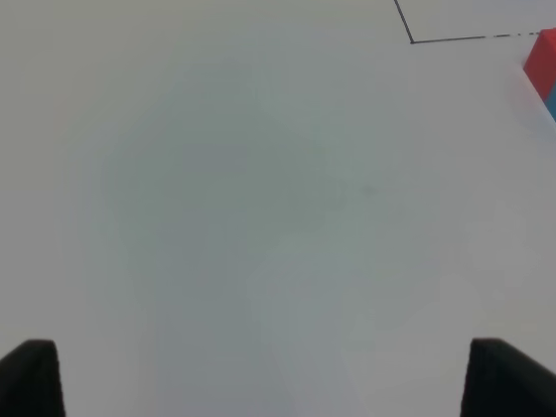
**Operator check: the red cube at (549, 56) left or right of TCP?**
For the red cube at (549, 56), it's right.

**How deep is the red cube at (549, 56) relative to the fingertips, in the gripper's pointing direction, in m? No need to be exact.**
0.37 meters in the pointing direction.

